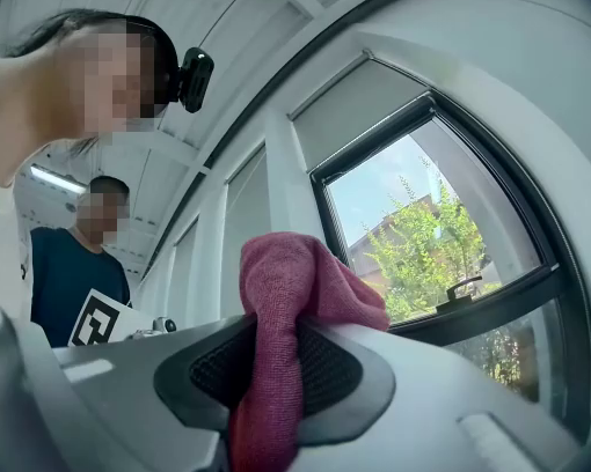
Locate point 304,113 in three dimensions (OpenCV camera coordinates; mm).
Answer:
(74, -895, 1125)

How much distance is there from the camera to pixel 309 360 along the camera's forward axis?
0.275 feet

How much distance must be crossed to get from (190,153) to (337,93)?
1521 mm

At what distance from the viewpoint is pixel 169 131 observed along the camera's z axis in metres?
1.36

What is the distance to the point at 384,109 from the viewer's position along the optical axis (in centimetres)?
67.2

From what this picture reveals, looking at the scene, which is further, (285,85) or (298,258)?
(285,85)

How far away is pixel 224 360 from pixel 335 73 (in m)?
1.48

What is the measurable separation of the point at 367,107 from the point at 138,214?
133.27 inches

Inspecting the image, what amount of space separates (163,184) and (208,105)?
124.6 cm

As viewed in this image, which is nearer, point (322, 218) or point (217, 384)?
point (217, 384)

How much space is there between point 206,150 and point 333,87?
1.26m

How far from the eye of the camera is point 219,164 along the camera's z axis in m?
1.56

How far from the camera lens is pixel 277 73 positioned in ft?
3.29

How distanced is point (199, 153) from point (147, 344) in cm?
189.7

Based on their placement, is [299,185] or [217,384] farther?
[299,185]

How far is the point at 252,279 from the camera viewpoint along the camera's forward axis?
107mm

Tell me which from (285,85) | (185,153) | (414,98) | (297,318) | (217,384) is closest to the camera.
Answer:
(217,384)

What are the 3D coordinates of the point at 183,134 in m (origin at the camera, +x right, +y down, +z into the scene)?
(-1.141, -1.050, 1.441)

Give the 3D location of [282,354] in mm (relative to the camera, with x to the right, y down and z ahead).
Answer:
(-7, 68, 89)

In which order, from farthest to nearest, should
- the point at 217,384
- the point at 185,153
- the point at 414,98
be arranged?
the point at 185,153 → the point at 414,98 → the point at 217,384

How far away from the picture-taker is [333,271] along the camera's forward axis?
0.11 metres

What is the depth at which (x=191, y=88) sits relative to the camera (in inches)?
5.63

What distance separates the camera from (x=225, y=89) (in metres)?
1.16
